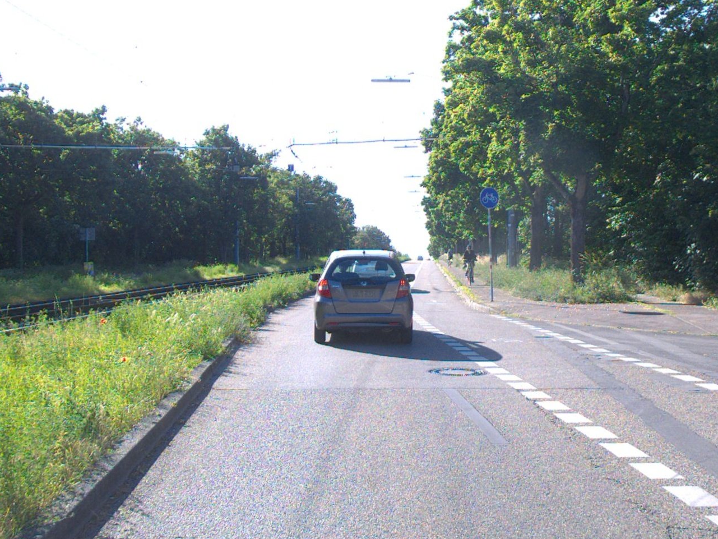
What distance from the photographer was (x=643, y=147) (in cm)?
3118

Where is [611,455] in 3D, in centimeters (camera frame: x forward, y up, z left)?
(674, -133, -189)

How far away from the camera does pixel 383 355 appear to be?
515 inches

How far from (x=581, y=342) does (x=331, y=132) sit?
3448 cm

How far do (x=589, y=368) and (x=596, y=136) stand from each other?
15.4m

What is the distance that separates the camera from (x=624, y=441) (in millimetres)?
7184

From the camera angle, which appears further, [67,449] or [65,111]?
[65,111]

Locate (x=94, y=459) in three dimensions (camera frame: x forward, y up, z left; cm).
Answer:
(582, -114, 166)

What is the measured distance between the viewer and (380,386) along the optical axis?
10193 mm

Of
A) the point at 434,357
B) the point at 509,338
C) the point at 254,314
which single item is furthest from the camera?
the point at 254,314

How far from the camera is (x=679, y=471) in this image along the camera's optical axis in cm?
616

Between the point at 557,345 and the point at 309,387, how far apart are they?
6095mm

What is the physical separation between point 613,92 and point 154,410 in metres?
21.6

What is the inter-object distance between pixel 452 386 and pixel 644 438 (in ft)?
9.99

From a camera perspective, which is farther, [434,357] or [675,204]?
[675,204]

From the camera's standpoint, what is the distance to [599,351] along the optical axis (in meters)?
13.7

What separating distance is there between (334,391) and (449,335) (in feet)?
22.1

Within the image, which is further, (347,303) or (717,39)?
(717,39)

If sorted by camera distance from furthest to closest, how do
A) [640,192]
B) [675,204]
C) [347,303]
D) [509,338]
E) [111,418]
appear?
[640,192], [675,204], [509,338], [347,303], [111,418]

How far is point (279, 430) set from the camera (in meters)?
7.71

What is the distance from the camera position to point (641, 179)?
113 ft

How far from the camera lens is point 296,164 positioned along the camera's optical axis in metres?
48.3

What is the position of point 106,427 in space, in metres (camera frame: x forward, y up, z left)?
(6.71, -1.09, 1.83)
